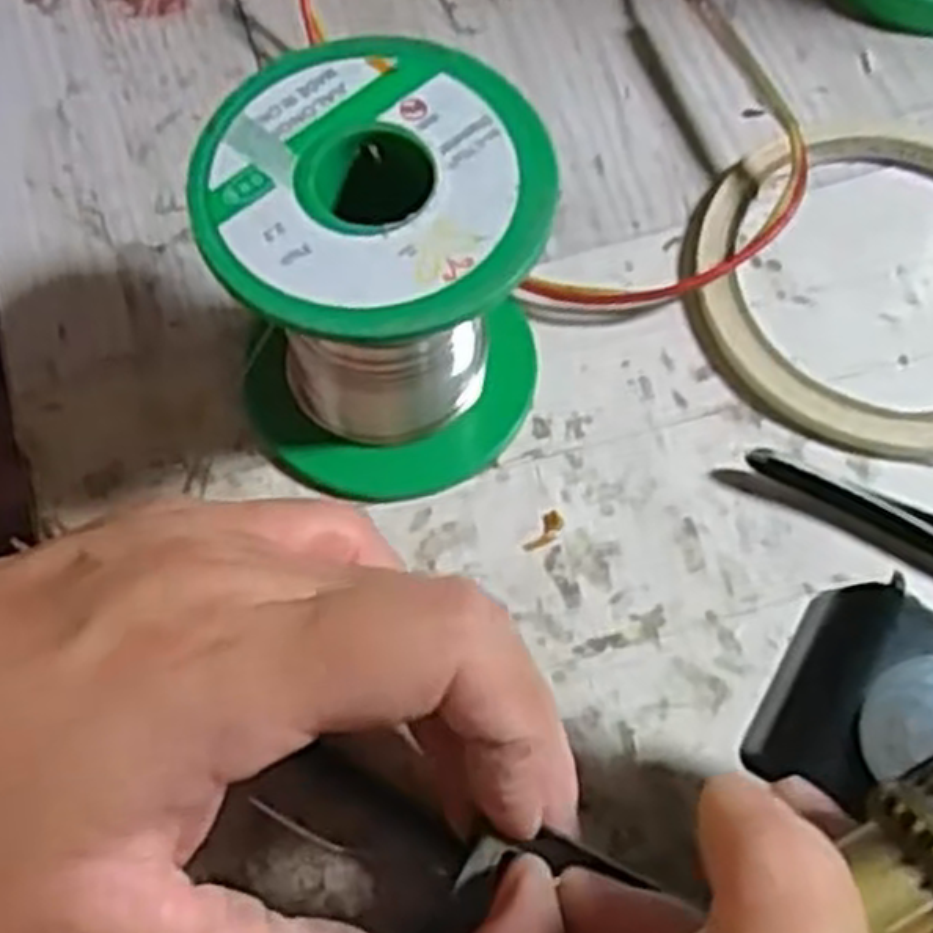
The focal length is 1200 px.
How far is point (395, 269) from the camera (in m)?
0.222
